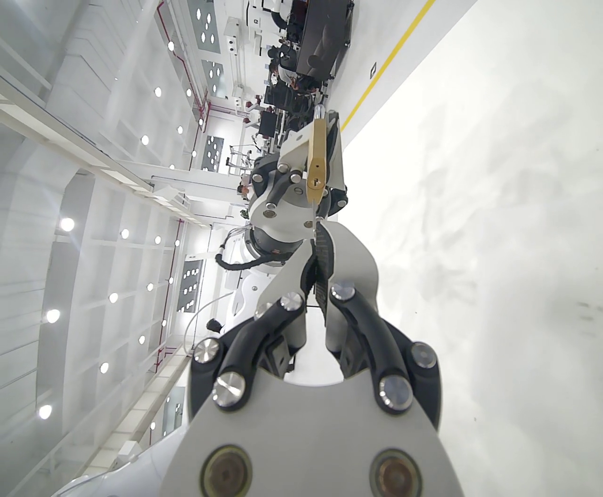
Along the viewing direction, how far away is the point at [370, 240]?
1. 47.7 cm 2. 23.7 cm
1
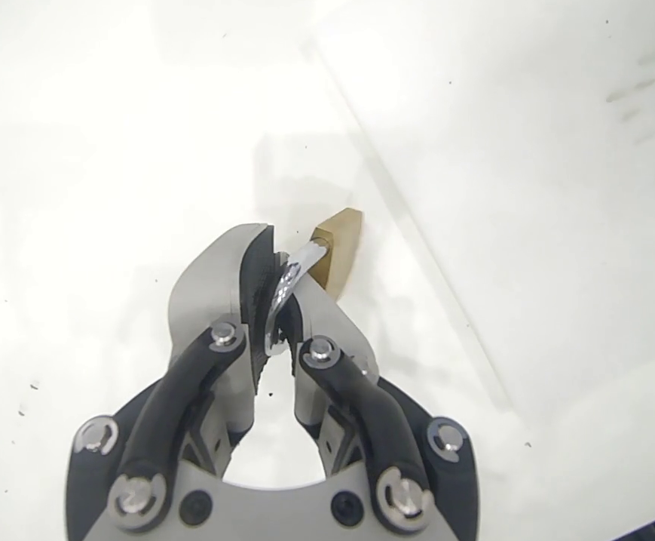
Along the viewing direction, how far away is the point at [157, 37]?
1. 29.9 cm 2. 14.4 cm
2
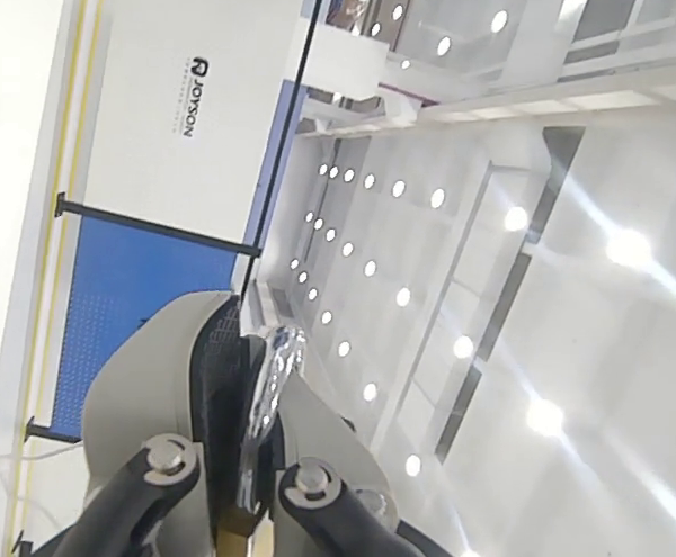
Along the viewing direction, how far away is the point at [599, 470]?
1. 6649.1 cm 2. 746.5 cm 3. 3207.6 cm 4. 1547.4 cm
2
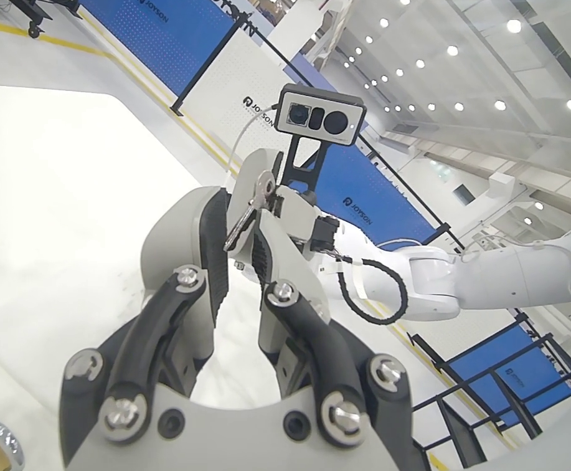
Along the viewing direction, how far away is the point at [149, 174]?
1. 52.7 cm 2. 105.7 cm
1
